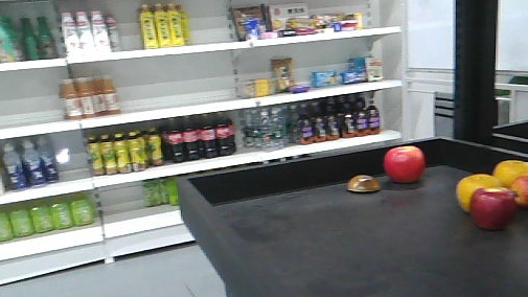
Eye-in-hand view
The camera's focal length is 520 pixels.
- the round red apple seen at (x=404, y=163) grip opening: 9 centimeters
